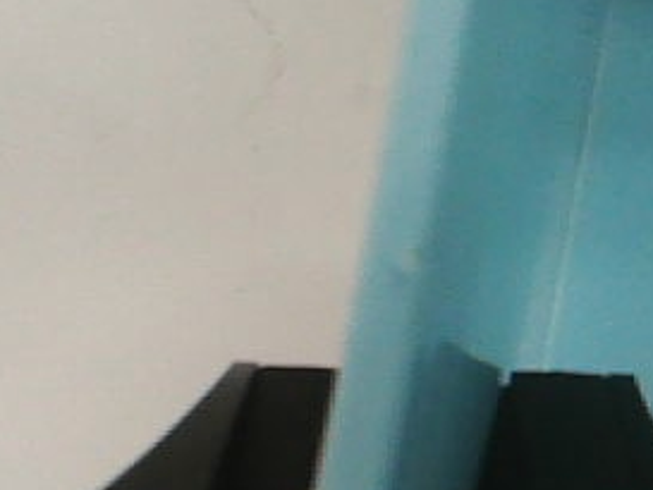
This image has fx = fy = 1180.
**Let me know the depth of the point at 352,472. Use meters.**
Close to 0.080 m.

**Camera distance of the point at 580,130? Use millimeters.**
It's about 212 mm away.

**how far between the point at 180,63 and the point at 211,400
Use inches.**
Just about 6.7 in.

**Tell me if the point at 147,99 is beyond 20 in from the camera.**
no

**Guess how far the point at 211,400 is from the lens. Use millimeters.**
Roughly 108 mm from the viewpoint.

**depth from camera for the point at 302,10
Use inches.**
That's 10.2 in.

